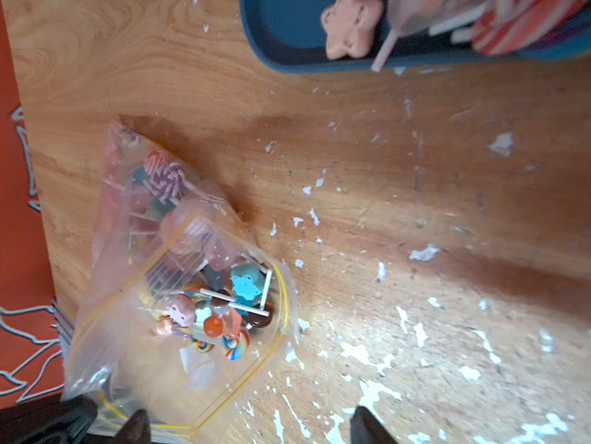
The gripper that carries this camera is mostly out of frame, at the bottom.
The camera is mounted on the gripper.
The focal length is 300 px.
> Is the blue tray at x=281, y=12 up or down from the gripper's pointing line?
Up.
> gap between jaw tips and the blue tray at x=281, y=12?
0.167 meters.
